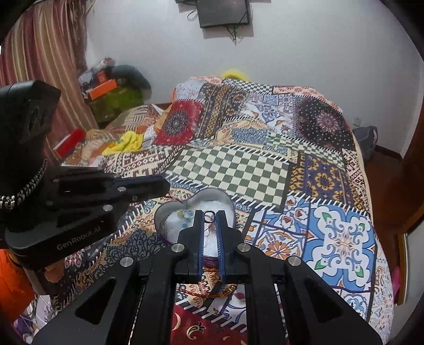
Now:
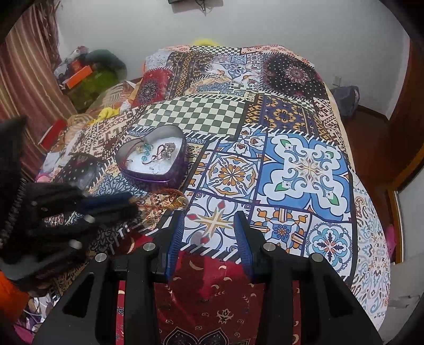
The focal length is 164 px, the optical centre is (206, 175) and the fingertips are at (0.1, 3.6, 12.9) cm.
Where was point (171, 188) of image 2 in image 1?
[219, 267]
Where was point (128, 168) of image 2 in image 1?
[170, 236]
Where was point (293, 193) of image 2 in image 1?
[329, 271]
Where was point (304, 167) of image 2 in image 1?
[340, 243]
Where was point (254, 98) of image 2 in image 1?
[296, 158]
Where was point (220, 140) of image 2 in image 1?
[266, 210]
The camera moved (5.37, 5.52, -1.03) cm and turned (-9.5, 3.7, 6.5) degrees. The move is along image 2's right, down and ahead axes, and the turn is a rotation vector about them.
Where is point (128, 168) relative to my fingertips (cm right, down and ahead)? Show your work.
Same point in image 1: (170, 236)
Lens distortion: too large to triangulate
Depth ≈ 19.5 cm
Right of the camera ≈ -10.1 cm
Down from the camera ≈ -0.8 cm
Offset = (right, down, depth) - fingertips = (-10.1, -0.8, 19.5) - (0.1, 3.6, 12.9) = (-10.2, -4.4, 6.6) cm
Is that point where the fingertips would close? no
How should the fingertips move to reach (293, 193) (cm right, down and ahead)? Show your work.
Same point in image 1: (329, 271)
Lens distortion: too large to triangulate
Depth ≈ 16.9 cm
Right of the camera ≈ 10.0 cm
Down from the camera ≈ 2.1 cm
Offset = (right, down, depth) - fingertips = (10.0, 2.1, 16.9) - (0.1, 3.6, 12.9) = (9.9, -1.5, 4.0) cm
Is that point where the fingertips would close? no
